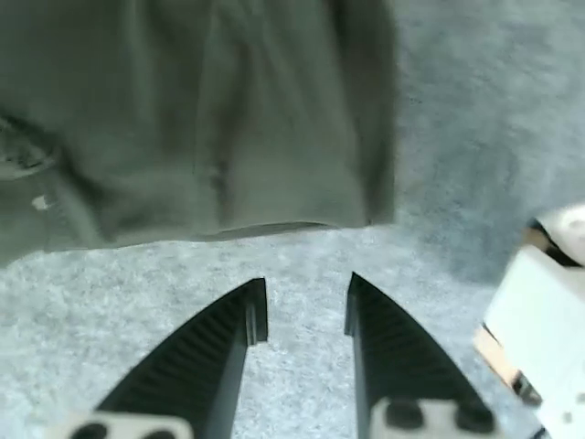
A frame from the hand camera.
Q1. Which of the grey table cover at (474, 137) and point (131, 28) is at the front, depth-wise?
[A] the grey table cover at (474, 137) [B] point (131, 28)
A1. B

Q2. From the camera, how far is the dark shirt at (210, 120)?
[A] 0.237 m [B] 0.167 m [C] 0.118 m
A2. B

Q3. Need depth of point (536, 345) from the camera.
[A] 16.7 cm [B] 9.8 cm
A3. A

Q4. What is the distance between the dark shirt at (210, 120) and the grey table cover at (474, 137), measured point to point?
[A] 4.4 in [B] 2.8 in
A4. A

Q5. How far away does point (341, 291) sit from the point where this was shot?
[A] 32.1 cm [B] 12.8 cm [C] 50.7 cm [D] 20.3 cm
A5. D

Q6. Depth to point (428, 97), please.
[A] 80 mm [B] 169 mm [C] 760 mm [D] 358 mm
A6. B

